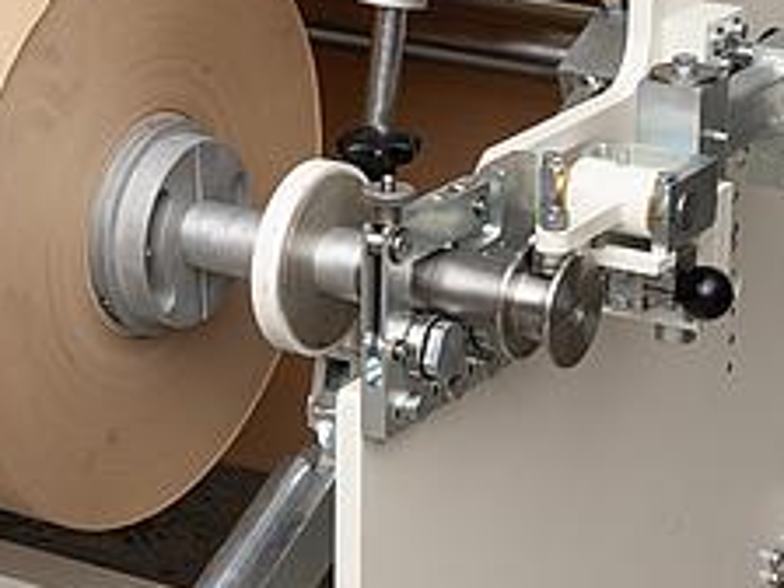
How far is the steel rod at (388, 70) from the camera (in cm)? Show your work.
Opposite edges: (392, 8), (378, 131)
True size ≈ 9.6 cm
Size in the image = √((392 − 378)² + (131 − 8)²) = 124 px
Focal length ≈ 3070 px
Depth = focal length × true size / size in the image = 3070 × 9.6 / 124 = 237.7 cm
